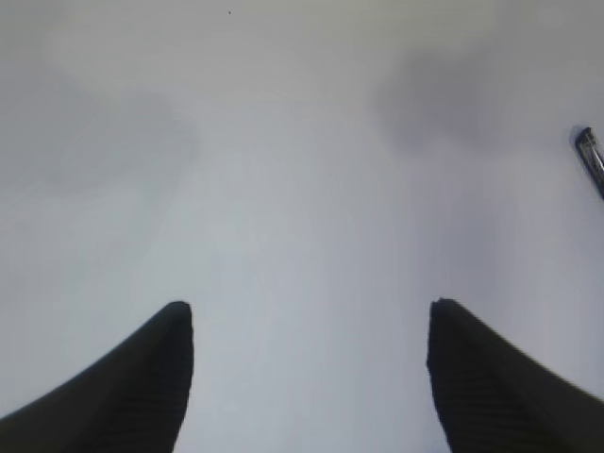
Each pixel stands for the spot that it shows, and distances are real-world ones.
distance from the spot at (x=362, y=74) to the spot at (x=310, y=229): 12 cm.
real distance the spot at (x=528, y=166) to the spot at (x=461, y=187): 5 cm.
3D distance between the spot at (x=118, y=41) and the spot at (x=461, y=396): 33 cm.
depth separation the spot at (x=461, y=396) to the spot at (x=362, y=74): 23 cm.
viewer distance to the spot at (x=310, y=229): 33 cm.
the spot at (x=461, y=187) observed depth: 33 cm.
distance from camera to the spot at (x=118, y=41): 34 cm.
